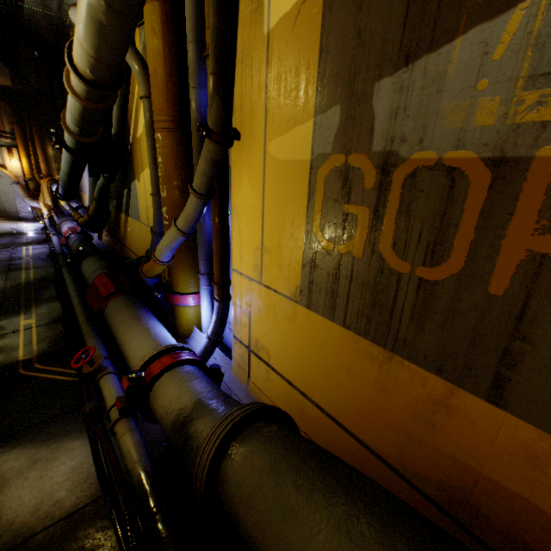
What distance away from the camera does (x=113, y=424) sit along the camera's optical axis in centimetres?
335

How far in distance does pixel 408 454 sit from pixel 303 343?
1.28 metres

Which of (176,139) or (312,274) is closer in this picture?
(312,274)

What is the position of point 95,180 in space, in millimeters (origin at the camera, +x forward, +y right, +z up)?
(7121, -4640, 2459)

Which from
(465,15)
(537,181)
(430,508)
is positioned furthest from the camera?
(430,508)

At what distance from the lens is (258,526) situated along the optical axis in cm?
163

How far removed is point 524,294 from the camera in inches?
57.8

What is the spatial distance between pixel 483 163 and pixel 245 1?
2728mm

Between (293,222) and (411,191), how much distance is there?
115 cm

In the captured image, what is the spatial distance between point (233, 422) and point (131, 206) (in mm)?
6874

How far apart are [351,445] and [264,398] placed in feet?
4.60

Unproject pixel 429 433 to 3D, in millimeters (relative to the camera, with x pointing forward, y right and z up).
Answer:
(2033, 1134, -1166)

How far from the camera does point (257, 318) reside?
3541 millimetres

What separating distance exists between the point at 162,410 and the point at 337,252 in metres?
2.62

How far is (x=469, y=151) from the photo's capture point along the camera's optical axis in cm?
154

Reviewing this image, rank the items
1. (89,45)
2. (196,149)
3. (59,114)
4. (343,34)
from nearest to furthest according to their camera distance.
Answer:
(343,34)
(89,45)
(196,149)
(59,114)

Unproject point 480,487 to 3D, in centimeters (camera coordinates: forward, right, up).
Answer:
(182, 136, -141)

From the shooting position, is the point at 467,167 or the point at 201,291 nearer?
the point at 467,167

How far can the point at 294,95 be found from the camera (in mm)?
2414

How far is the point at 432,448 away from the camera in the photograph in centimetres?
203

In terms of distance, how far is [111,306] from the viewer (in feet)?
17.5

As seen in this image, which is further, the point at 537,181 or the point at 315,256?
the point at 315,256

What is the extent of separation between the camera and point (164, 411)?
10.1 feet
